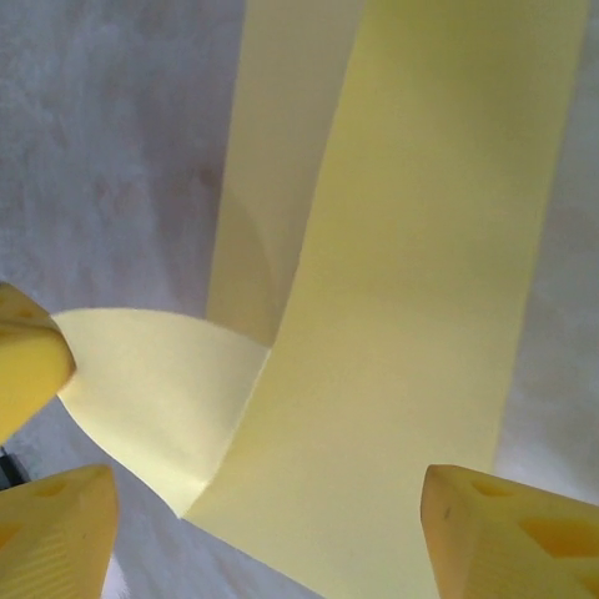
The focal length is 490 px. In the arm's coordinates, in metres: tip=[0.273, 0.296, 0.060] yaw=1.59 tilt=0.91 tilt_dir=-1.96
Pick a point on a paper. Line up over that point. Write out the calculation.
Paper: at (382, 379)
Where the gripper would land: (416, 427)
Error right in the image: about -0.011 m
Error up in the image: about 0.010 m
Image right, in the arm's axes = (cos(yaw), sin(yaw)) = (cos(1.59), sin(1.59)) = (-0.019, 1.000)
Image up, in the arm's axes = (-sin(yaw), cos(yaw)) = (-1.000, -0.019)
Move = error right * image right + error up * image up = -0.011 * (-0.019, 1.000) + 0.010 * (-1.000, -0.019) = (-0.010, -0.011) m
New position = tip + move = (0.273, 0.296) + (-0.010, -0.011) = (0.263, 0.285) m
Length of the move = sqrt((-0.010)^2 + (-0.011)^2) = 0.015 m
Lined up already (within 0.02 m)? 0.015 < 0.02, so yes
